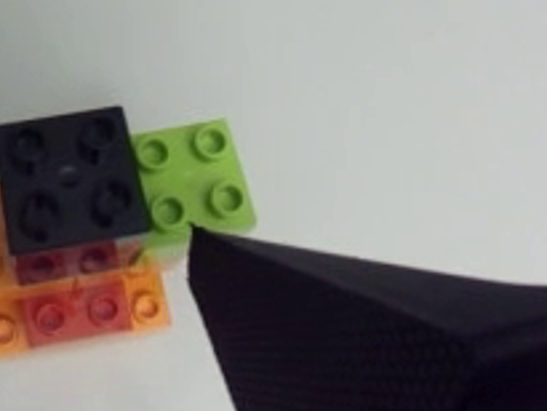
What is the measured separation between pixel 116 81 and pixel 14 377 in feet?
0.416

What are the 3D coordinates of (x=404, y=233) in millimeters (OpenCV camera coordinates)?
(59, 14, 266)

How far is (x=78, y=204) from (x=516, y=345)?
109mm

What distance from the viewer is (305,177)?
10.18 inches

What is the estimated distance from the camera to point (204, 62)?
26.0cm

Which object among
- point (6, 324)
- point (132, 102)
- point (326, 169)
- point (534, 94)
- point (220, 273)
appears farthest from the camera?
point (534, 94)

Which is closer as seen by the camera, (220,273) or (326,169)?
(220,273)

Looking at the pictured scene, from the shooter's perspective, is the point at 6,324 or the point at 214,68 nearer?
the point at 6,324

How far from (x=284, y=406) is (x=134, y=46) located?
7.76 inches

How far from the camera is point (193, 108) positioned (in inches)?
9.90

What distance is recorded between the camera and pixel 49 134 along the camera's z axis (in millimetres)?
140

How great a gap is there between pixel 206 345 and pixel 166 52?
0.125m

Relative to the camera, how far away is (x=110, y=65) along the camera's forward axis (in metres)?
0.246

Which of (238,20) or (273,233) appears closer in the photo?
(273,233)

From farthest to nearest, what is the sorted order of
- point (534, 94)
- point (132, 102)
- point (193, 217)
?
point (534, 94) > point (132, 102) > point (193, 217)

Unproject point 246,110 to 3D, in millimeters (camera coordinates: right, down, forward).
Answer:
(-11, -40, 260)

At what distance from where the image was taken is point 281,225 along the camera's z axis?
0.248m

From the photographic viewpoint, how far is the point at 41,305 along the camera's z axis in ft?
0.600

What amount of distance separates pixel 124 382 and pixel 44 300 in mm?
47

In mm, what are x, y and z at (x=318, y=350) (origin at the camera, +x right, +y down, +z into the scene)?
(7, 20, 85)

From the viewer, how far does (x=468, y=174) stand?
11.35 inches

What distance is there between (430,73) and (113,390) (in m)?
0.210

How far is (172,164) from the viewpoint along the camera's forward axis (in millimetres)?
157
